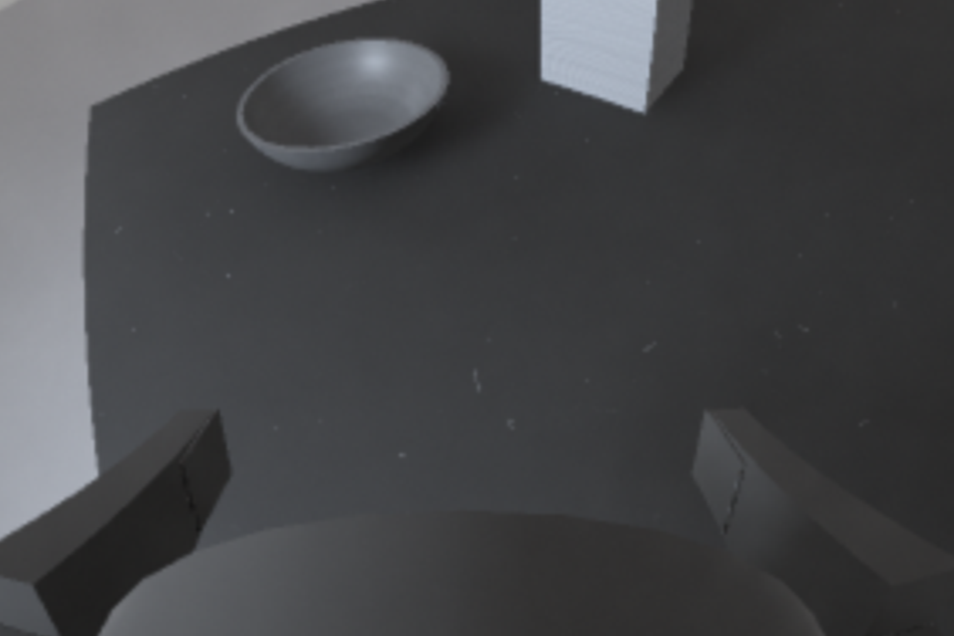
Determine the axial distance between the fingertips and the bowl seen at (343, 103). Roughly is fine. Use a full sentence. The forward distance from the fingertips along the gripper's axis to the bowl seen at (343, 103) is 24 cm.
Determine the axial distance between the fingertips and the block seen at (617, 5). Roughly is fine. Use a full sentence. The forward distance from the fingertips along the gripper's axis to the block seen at (617, 5) is 21 cm.
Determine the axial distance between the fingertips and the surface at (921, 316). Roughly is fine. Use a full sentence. The forward distance from the fingertips along the gripper's axis to the surface at (921, 316) is 10 cm.
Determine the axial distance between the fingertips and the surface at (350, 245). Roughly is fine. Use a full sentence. The forward distance from the fingertips along the gripper's axis to the surface at (350, 245) is 15 cm.
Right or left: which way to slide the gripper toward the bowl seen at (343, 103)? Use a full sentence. From the hand's current position, the bowl seen at (343, 103) is to the left.
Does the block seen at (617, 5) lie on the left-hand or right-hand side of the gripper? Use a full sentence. To bring the tool in line with the block seen at (617, 5), nudge it right.
